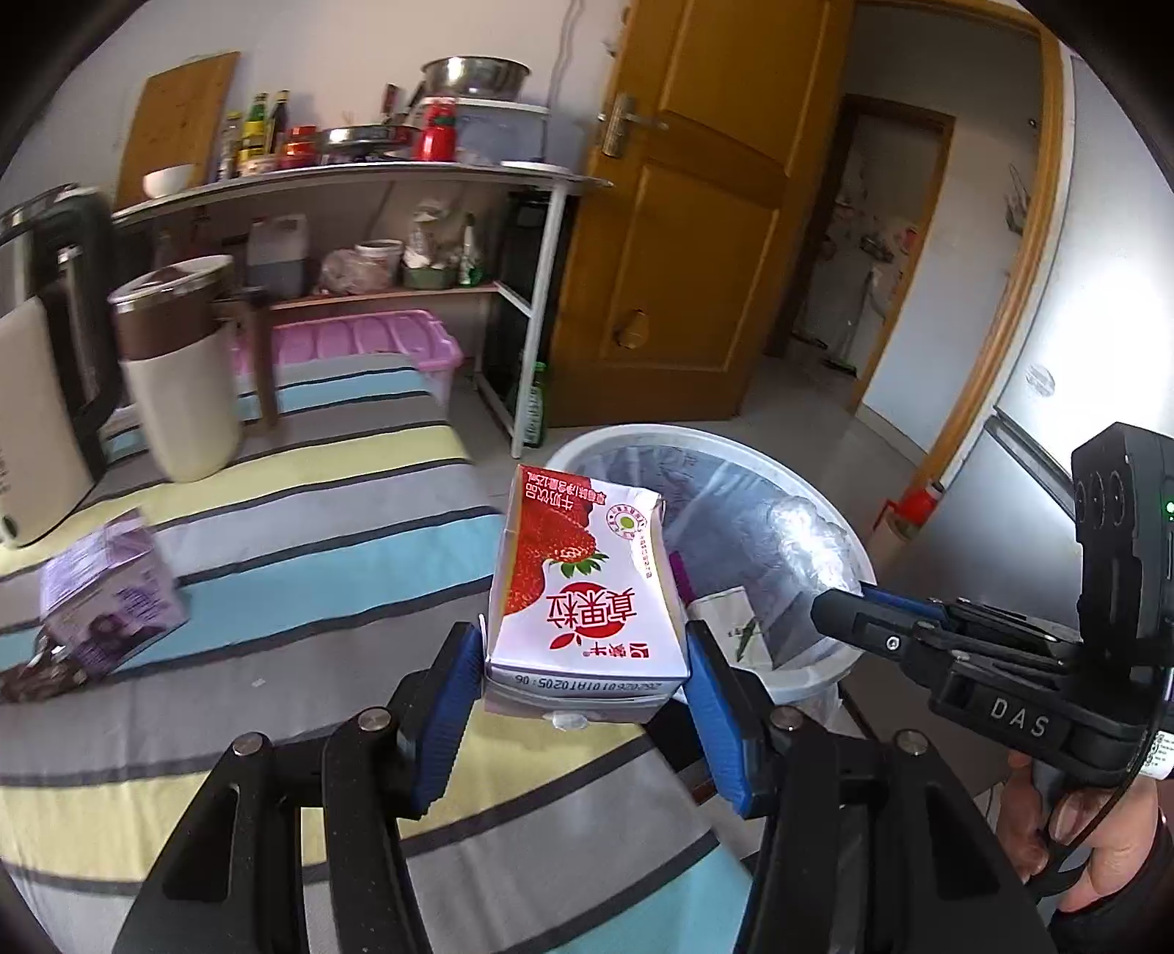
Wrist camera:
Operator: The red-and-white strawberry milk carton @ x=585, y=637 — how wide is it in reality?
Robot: 2.0 inches
